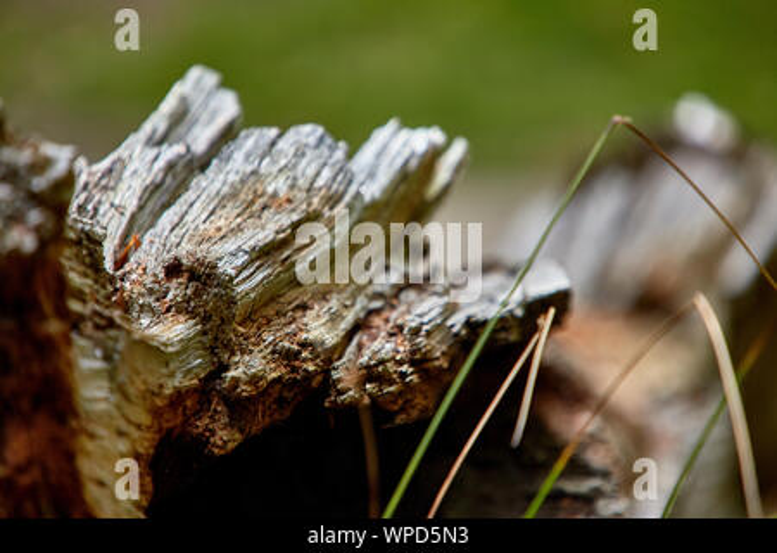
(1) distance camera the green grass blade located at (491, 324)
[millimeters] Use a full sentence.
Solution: The green grass blade located at (491, 324) appears at a camera distance of 267 millimeters.
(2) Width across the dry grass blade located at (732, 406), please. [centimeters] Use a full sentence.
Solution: The breadth of the dry grass blade located at (732, 406) is about 0.3 centimeters.
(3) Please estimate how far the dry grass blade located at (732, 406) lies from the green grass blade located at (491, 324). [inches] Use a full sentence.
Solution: The distance of the dry grass blade located at (732, 406) from the green grass blade located at (491, 324) is about 2.3 inches.
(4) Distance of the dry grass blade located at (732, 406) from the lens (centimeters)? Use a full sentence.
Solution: The dry grass blade located at (732, 406) lies at roughly 24.2 centimeters from the camera.
